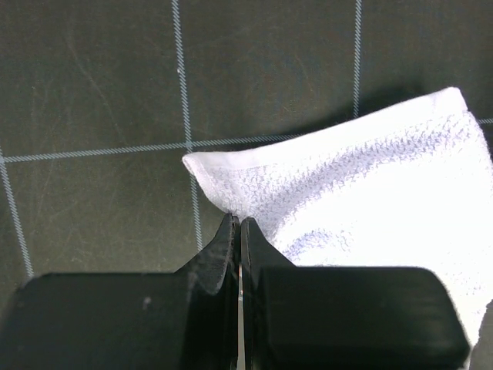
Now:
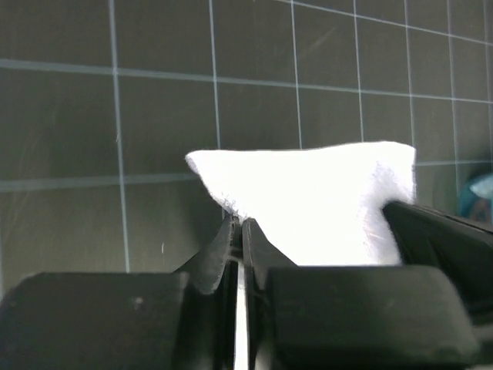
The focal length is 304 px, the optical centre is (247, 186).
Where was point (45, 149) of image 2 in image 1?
[64, 96]
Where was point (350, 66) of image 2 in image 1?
out of view
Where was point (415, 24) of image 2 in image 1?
out of view
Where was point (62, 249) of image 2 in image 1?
[110, 250]
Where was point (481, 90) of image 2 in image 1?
out of view
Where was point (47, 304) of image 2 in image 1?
on the gripper
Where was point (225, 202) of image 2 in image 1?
moved
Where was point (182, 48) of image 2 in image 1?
out of view
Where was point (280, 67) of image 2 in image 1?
out of view
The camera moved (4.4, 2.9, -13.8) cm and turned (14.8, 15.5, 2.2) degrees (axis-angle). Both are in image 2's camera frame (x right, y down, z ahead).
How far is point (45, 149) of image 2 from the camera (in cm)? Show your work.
In image 1: (64, 96)
Lens distortion: small
Without the rotation = (64, 96) rotated by (-14.8, -15.5, -2.2) degrees = (-64, 176)
Parallax in x = -64 - 45 = -109 px
Pixels from centre = -64 - 247 = -311 px
Depth = (focal length * move right - pixels from centre * move ahead) / parallax = (304 * 4.4 - (-311) * (-13.8)) / (-109) = (1337.6 - 4291.8) / (-109) = -2954.2 / (-109) = 27.1 cm
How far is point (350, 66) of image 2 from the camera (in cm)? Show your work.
In image 1: out of view, so can't triangulate
Depth by eye: about 42.1 cm
